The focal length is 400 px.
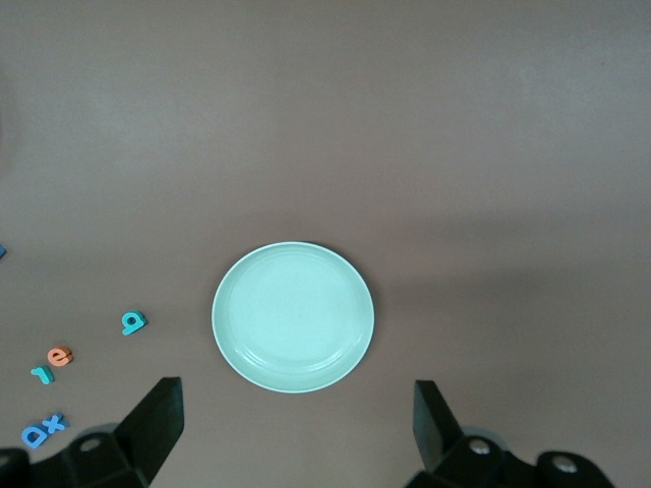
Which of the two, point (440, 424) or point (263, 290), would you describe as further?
point (263, 290)

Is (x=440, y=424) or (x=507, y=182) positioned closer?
(x=440, y=424)

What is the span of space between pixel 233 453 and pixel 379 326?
10.99 inches

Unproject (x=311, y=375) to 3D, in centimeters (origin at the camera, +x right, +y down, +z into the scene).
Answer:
(-2.1, 16.9, 50.9)

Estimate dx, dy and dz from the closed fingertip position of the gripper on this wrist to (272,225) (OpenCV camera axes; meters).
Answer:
(-0.057, -0.085, 0.318)

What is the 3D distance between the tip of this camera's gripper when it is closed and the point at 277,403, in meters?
0.41

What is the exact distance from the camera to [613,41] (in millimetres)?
440

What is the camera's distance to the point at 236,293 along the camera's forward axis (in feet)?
1.61

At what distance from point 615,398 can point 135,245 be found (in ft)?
2.19

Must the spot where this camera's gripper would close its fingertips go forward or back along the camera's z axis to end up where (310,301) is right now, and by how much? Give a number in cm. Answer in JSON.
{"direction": "forward", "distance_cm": 33.5}

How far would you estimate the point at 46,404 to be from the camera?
0.53 meters

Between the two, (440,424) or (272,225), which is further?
(272,225)

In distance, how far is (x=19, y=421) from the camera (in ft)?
1.76

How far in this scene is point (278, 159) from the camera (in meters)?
0.46

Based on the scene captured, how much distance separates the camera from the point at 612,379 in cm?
52.9

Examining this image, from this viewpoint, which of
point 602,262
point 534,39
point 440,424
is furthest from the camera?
point 602,262

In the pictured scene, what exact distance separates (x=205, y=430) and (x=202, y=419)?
1.8 centimetres

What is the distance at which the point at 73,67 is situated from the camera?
0.44 meters

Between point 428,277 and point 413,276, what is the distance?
0.02 m

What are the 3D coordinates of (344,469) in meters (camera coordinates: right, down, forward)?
(0.023, 0.319, 0.558)

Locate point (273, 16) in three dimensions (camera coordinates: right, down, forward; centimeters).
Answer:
(-6.1, -25.3, 43.1)

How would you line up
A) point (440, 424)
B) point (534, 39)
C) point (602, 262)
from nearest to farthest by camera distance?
point (440, 424) < point (534, 39) < point (602, 262)

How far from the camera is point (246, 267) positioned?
48.0 cm

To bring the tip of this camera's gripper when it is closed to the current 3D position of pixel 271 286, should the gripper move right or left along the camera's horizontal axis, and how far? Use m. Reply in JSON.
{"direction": "left", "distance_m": 0.060}

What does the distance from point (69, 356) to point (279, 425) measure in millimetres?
294

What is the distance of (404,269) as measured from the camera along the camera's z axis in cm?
49.5

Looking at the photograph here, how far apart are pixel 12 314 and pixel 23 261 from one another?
2.97 inches
